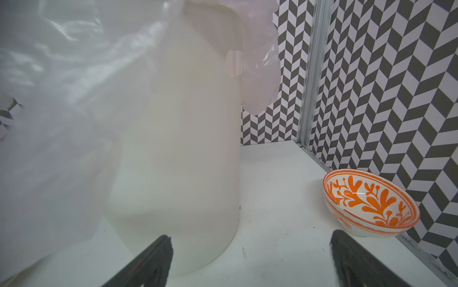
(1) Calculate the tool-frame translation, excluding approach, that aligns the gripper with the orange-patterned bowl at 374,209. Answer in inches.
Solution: It's 8.9 inches right and 4.7 inches down.
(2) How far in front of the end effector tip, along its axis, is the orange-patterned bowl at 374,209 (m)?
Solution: Roughly 0.140 meters.
